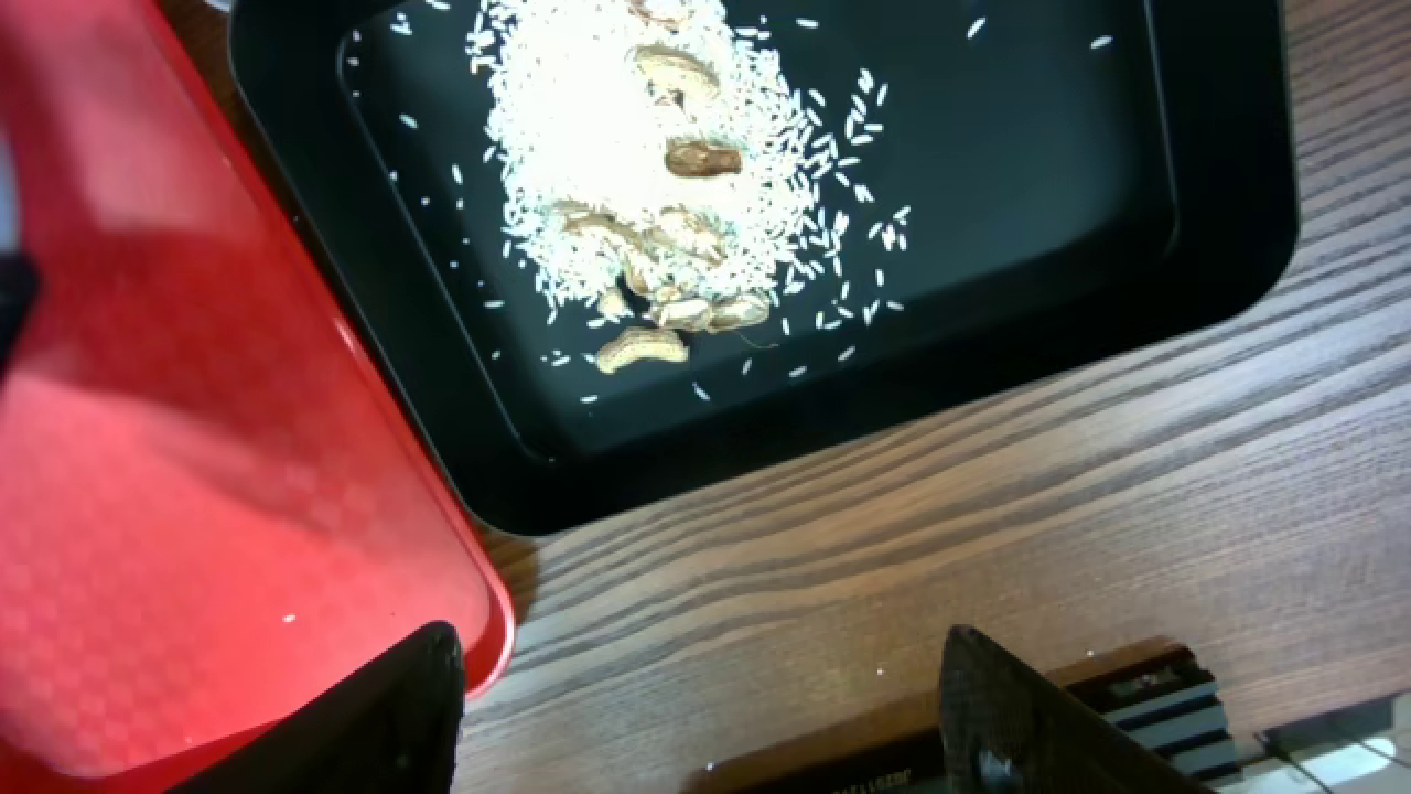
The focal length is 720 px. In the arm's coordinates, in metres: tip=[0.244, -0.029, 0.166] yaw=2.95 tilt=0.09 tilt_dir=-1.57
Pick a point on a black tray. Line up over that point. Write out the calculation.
Black tray: pixel (1057, 221)
Where the gripper would land: (710, 335)
Gap right in the picture ≈ 0.115 m
Gap up in the picture ≈ 0.041 m
Picture right, in the arm's axes = (cos(yaw), sin(yaw)) = (cos(2.95), sin(2.95)) = (-0.982, 0.190)
Picture up, in the arm's axes = (-sin(yaw), cos(yaw)) = (-0.190, -0.982)
Move = gap right * picture right + gap up * picture up = 0.115 * (-0.982, 0.190) + 0.041 * (-0.190, -0.982) = (-0.121, -0.018) m
New position = tip + move = (0.244, -0.029) + (-0.121, -0.018) = (0.123, -0.047) m
Length of the move = sqrt((-0.121)^2 + (-0.018)^2) = 0.122 m
Lined up already (within 0.02 m)? 0.122 >= 0.02, so no
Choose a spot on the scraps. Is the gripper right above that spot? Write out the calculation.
Scraps: pixel (704, 159)
Where the gripper would land: (710, 335)
Gap right in the picture ≈ -0.002 m
Gap up in the picture ≈ 0.060 m
Picture right, in the arm's axes = (cos(yaw), sin(yaw)) = (cos(2.95), sin(2.95)) = (-0.982, 0.190)
Picture up, in the arm's axes = (-sin(yaw), cos(yaw)) = (-0.190, -0.982)
Move = gap right * picture right + gap up * picture up = -0.002 * (-0.982, 0.190) + 0.060 * (-0.190, -0.982) = (-0.009, -0.059) m
New position = tip + move = (0.244, -0.029) + (-0.009, -0.059) = (0.235, -0.088) m
Length of the move = sqrt((-0.009)^2 + (-0.059)^2) = 0.060 m
Lined up (within 0.02 m)? 0.060 >= 0.02, so no
